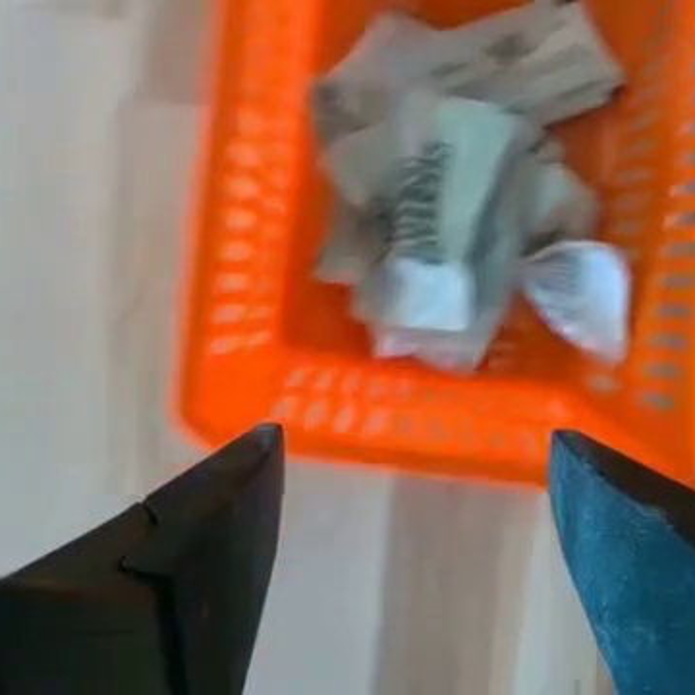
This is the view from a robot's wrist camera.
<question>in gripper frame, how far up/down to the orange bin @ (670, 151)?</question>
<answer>The TCP, moving up or down in the gripper frame to center on the orange bin @ (670, 151), needs to go 0.050m up.</answer>
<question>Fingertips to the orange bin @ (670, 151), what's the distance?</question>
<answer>The gap from the gripper tips to the orange bin @ (670, 151) is around 0.101m.</answer>
